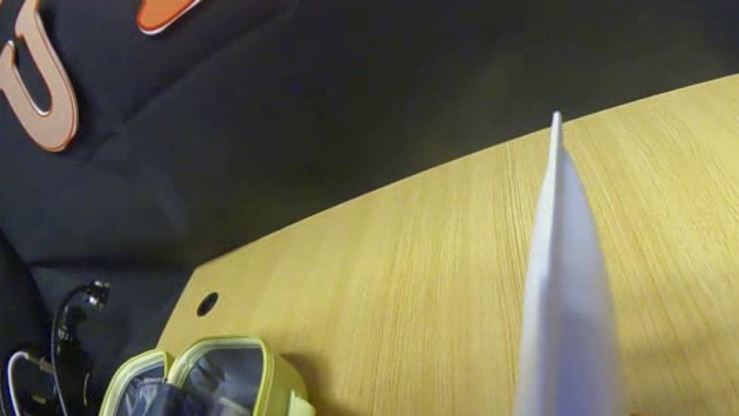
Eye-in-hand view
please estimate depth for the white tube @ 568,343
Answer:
approx. 3.6 in
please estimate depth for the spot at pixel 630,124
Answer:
approx. 18.9 in
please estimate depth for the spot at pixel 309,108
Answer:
approx. 22.4 in
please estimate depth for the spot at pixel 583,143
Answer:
approx. 19.6 in
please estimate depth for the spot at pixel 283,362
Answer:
approx. 16.3 in
